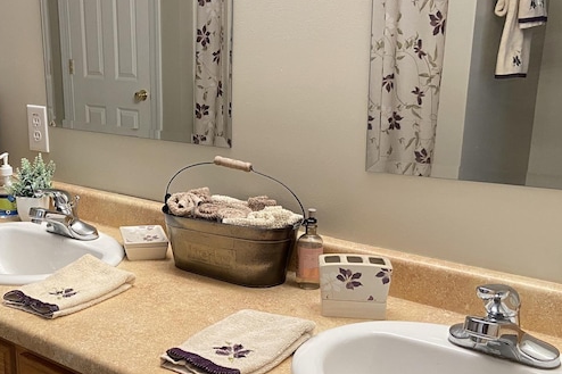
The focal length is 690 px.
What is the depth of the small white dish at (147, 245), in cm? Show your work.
Edges: (122, 242), (168, 242)
Actual size: about 9.6 cm
Size in the image = 168 - 122 = 46 px
Distance = focal length * actual size / size in the image = 690 * 9.6 / 46 = 144.0 cm
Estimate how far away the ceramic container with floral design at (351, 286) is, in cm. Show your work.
Edges: (319, 285), (390, 285)
Actual size: about 11.7 cm
Size in the image = 390 - 319 = 71 px
Distance = focal length * actual size / size in the image = 690 * 11.7 / 71 = 113.7 cm
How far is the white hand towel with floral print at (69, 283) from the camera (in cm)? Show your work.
Edges: (3, 301), (134, 276)
Actual size: about 23.3 cm
Size in the image = sqrt((134 - 3)^2 + (301 - 276)^2) = 133 px
Distance = focal length * actual size / size in the image = 690 * 23.3 / 133 = 120.9 cm
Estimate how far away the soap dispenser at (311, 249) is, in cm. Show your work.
Edges: (310, 208), (308, 288)
Actual size: about 14.9 cm
Size in the image = sqrt((310 - 308)^2 + (288 - 208)^2) = 80 px
Distance = focal length * actual size / size in the image = 690 * 14.9 / 80 = 128.5 cm
